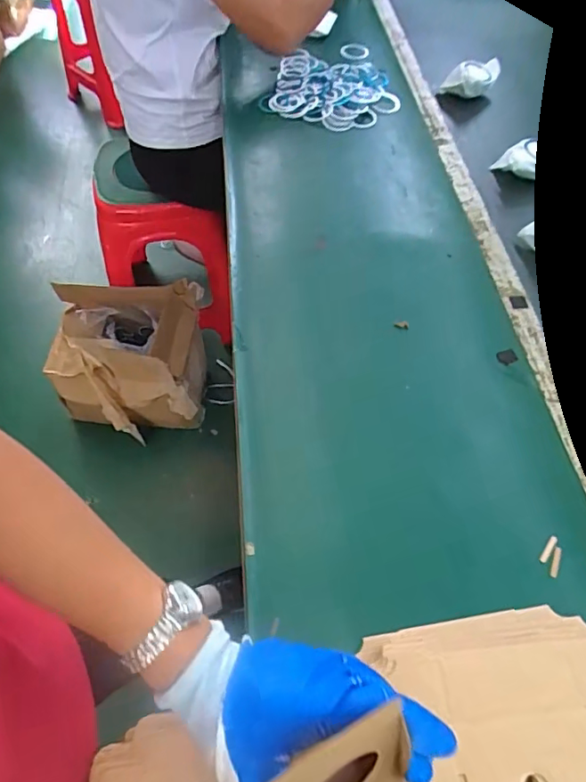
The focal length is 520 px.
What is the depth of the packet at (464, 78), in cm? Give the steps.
Edges: (441, 84), (498, 78)
Actual size ≈ 10.8 cm
Size in the image = √((498 − 441)² + (84 − 78)²) = 57 px
Depth = focal length × actual size / size in the image = 520 × 10.8 / 57 = 98.5 cm
